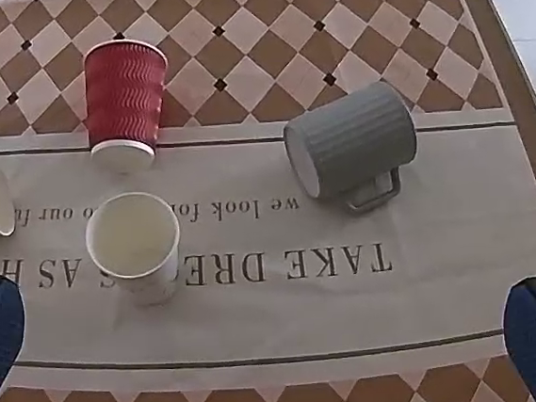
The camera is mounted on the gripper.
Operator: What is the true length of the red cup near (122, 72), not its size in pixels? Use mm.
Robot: roughly 133 mm
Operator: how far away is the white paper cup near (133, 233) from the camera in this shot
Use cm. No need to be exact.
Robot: roughly 47 cm
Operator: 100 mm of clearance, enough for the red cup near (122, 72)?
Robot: yes
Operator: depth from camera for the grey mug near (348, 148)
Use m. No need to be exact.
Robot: roughly 0.51 m
